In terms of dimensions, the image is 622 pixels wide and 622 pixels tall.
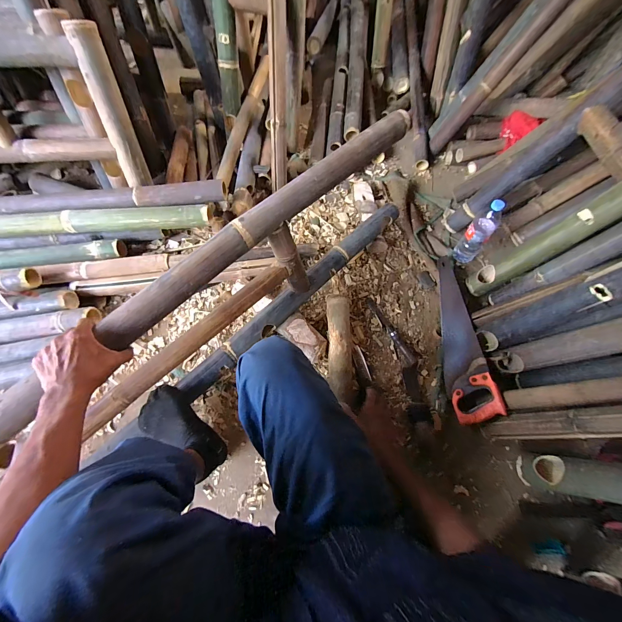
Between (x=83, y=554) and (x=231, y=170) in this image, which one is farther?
(x=231, y=170)

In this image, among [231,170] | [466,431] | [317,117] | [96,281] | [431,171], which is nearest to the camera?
[466,431]

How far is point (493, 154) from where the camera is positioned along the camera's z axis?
1076mm

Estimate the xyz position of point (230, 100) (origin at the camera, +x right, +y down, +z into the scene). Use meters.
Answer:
(-0.302, -0.786, 1.047)

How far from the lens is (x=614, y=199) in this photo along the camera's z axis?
595mm

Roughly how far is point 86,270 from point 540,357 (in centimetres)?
122.8

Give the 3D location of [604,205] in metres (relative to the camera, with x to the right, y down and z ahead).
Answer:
(0.636, -0.228, 0.608)

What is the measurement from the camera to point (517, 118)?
1.08m

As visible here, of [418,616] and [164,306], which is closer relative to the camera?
[418,616]

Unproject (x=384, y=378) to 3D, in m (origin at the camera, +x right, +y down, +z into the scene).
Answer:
(0.206, 0.188, 0.785)

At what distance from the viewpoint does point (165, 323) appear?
0.84 m

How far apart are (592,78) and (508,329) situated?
113.3cm

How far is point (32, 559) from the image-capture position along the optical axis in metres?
0.23

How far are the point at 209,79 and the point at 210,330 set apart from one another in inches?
39.76

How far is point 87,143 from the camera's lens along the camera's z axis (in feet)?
2.82

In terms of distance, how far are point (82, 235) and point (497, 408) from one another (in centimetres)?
125.8

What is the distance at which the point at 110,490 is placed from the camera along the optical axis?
0.27 m

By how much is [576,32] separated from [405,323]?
49.36 inches

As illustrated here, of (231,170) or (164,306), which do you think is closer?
(164,306)

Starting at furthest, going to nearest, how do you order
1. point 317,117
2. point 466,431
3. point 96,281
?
point 317,117 → point 96,281 → point 466,431

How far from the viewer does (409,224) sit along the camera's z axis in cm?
100.2

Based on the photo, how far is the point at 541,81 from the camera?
112.6 centimetres

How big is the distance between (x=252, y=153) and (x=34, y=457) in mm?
1031
